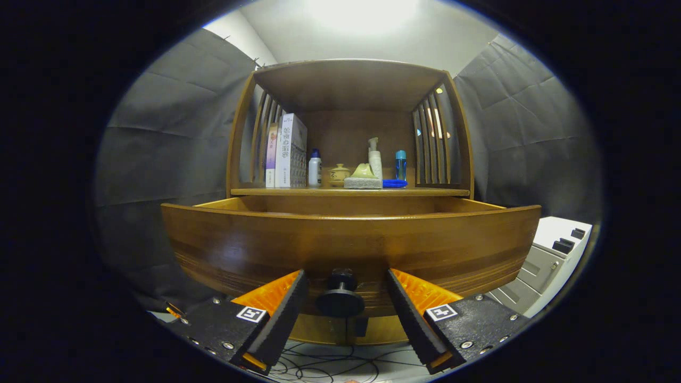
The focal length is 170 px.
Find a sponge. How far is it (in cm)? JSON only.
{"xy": [353, 182], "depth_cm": 32.3}
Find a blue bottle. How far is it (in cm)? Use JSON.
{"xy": [400, 156], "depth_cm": 55.4}
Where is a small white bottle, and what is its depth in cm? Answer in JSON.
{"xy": [315, 161], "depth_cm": 52.5}
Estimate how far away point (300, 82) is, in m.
0.402
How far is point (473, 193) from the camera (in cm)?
30.6
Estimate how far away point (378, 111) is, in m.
0.639
